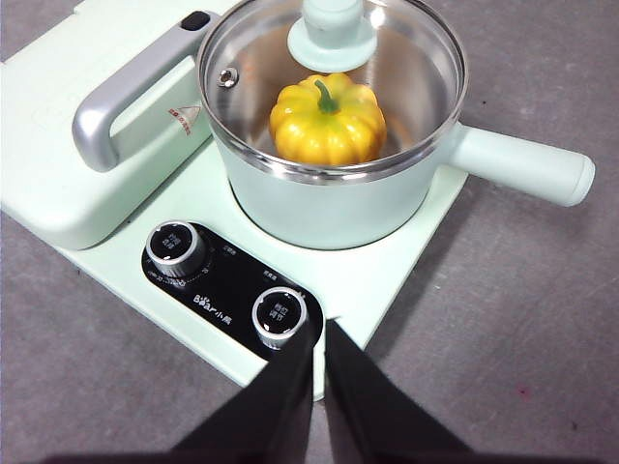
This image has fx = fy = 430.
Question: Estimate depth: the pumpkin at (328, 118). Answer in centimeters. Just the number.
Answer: 28.7

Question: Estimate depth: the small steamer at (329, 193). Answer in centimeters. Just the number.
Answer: 23.6

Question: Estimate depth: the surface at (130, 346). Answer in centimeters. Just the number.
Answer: 32.4

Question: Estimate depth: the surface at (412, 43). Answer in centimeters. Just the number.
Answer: 27.7

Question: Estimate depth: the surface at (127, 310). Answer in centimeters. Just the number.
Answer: 33.7

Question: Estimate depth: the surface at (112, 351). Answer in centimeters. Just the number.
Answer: 32.2

